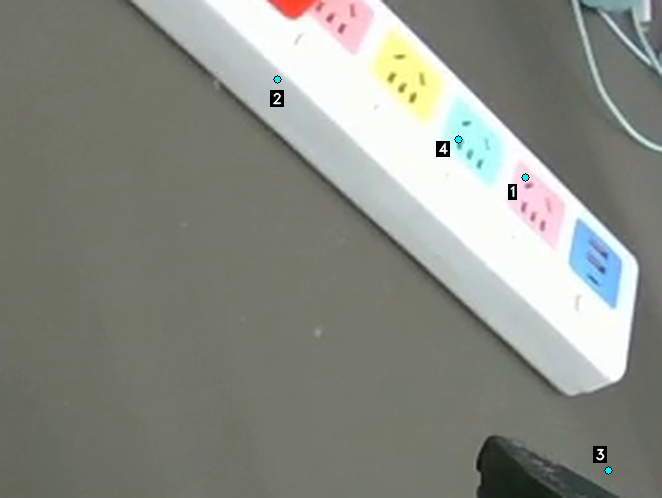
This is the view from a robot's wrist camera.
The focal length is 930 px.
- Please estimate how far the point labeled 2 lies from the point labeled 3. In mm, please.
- around 238 mm
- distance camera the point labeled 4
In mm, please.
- around 410 mm
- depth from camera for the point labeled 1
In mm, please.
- around 433 mm
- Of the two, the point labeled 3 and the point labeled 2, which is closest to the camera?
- the point labeled 2
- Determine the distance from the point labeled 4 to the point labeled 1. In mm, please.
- around 42 mm
